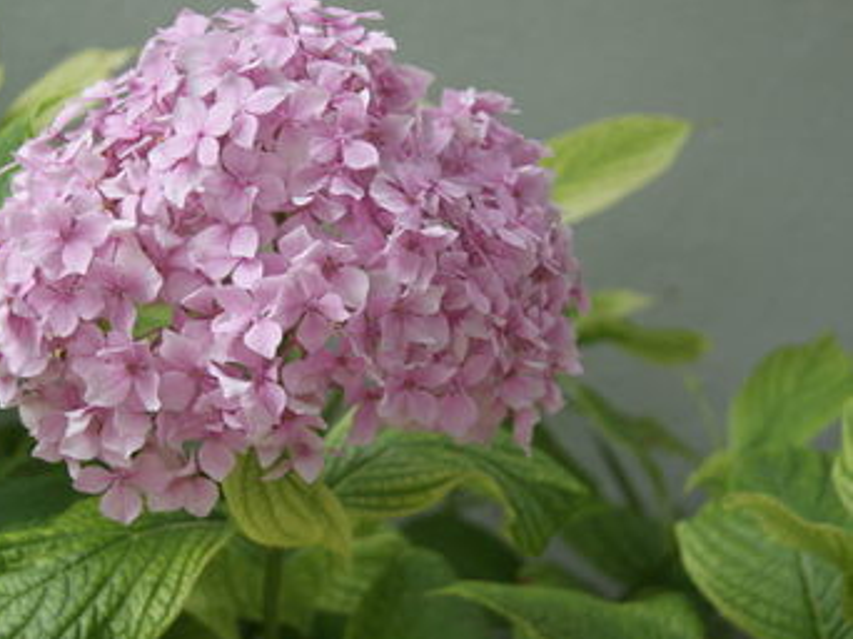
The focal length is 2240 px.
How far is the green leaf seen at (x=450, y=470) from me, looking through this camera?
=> Looks like 646 mm.
